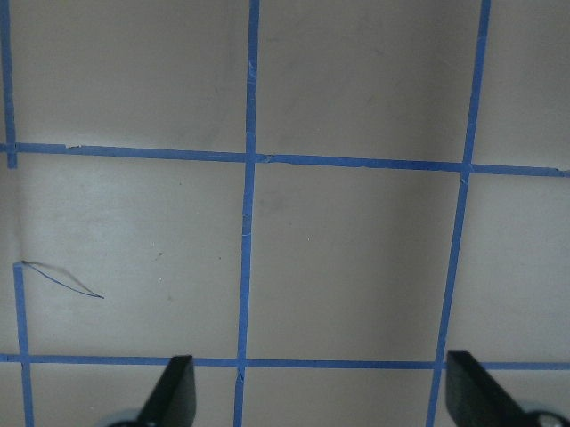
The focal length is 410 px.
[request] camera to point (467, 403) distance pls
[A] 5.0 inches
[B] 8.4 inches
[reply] [A] 5.0 inches
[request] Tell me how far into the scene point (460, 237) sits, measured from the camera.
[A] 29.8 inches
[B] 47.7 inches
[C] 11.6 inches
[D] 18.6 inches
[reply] [D] 18.6 inches
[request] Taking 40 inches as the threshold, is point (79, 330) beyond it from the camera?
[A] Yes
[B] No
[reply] [B] No
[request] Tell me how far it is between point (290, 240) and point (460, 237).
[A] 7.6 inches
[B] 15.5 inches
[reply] [A] 7.6 inches
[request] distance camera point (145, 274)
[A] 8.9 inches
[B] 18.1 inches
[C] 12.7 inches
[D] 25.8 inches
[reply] [B] 18.1 inches
